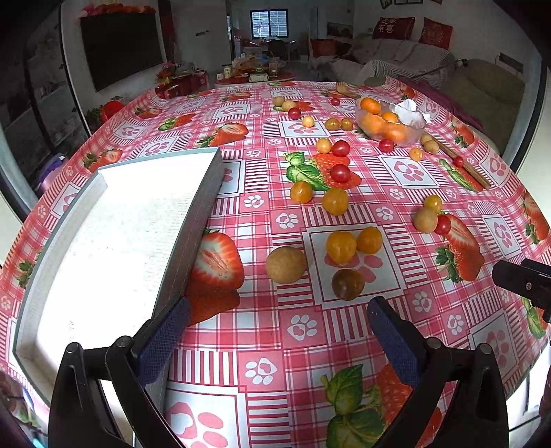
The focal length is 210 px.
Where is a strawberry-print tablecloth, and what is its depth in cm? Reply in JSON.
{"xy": [275, 331], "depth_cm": 13.1}
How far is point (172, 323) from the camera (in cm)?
8.5
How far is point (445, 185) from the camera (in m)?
0.22
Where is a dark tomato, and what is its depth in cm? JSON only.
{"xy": [348, 284], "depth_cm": 13.4}
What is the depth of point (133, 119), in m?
0.39
